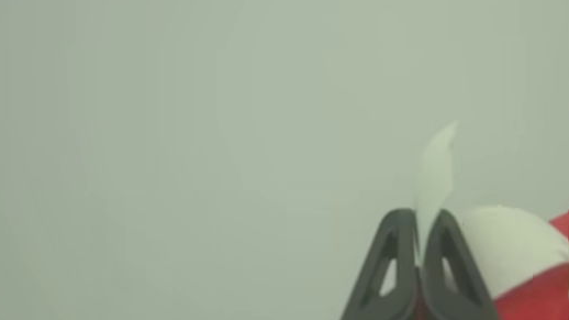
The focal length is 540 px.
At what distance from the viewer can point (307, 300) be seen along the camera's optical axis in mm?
505

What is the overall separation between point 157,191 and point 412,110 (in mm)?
242

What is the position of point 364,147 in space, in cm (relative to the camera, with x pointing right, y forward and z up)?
(7.4, 51.0, 1.1)

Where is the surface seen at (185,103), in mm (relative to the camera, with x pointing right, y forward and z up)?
(-74, 449, 43)

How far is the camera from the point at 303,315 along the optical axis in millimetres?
506

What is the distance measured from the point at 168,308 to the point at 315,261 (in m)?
0.127

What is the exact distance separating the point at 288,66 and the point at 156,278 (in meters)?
0.199

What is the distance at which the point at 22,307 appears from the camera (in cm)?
42.7

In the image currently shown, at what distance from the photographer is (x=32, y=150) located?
1.367 feet

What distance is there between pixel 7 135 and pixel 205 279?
176 millimetres

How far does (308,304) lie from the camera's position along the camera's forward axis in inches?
19.95

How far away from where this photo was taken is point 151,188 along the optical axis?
448 mm

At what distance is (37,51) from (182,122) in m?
0.105

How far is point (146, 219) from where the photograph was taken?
450mm

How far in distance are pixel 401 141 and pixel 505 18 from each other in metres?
0.192

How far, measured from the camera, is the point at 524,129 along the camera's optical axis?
586mm

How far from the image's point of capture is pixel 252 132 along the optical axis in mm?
470

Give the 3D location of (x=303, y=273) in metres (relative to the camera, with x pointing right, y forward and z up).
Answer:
(0.018, 0.502, -0.103)
